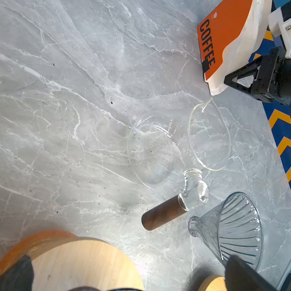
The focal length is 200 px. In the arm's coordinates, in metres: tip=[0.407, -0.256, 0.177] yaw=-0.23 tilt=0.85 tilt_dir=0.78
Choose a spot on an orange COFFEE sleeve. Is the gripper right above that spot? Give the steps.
Orange COFFEE sleeve: pixel (232, 32)
Where the gripper would land: (85, 246)
Error right in the image ≈ 0.274 m
Error up in the image ≈ 0.315 m
Image right, in the arm's axes = (cos(yaw), sin(yaw)) = (cos(-0.23), sin(-0.23)) = (0.974, -0.228)
Image up, in the arm's axes = (-sin(yaw), cos(yaw)) = (0.228, 0.974)
Move = error right × image right + error up × image up = 0.274 × (0.974, -0.228) + 0.315 × (0.228, 0.974) = (0.339, 0.244) m
Target = tip + move = (0.407, -0.256) + (0.339, 0.244) = (0.746, -0.012) m
Length of the move = √(0.339² + 0.244²) = 0.418 m
Lined up (within 0.02 m)? 0.418 ≥ 0.02, so no
